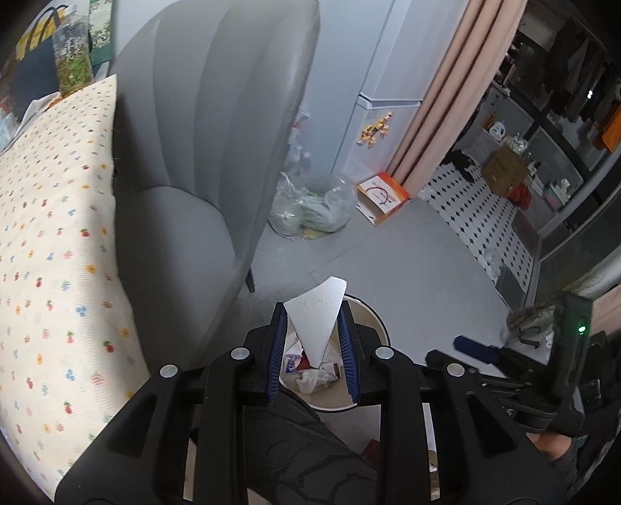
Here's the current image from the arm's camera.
Give me the depth of the point at x=395, y=383. Give it in mm. Return JSON. Answer: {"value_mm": 59}
What is the distance between the camera and the point at x=114, y=334? Give it in mm. Return JSON. Answer: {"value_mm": 103}
farther from camera: the point at x=403, y=296 or the point at x=140, y=87? Return JSON. Answer: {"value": "point at x=403, y=296"}
what is the distance from camera to the point at x=339, y=141 minus the distance to the point at x=357, y=52
Give it in mm. Return JSON. Answer: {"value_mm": 295}
Say the depth of the point at x=192, y=258. Give it in mm. Return JSON. Answer: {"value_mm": 425}
Give me the direct distance from the point at x=140, y=87 to the point at x=114, y=334. Give it in mm. Return JSON. Answer: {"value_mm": 493}
